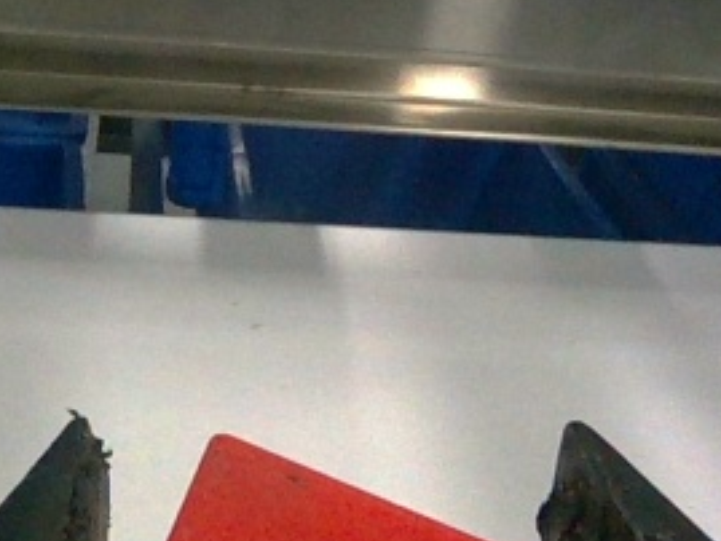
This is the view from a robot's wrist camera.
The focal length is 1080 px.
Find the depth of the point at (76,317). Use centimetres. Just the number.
43.9
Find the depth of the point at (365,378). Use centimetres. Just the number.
44.7
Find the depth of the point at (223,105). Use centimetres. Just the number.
41.9
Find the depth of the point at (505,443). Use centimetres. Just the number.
43.7
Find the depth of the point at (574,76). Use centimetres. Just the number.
43.9
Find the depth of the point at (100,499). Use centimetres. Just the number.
8.3
